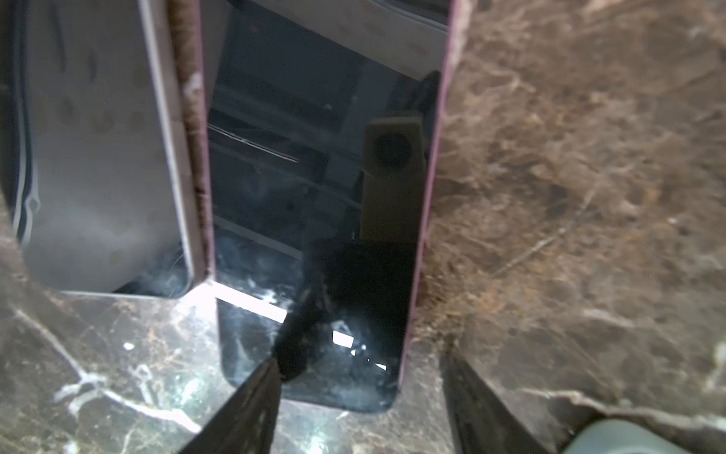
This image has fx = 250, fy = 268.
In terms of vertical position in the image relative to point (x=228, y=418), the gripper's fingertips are further up.
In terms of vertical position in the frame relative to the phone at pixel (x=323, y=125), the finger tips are further down.
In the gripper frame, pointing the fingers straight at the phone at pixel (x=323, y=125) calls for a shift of 0.5 in left and 3.0 in up.
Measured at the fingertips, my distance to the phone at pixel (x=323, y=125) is 3.2 in.
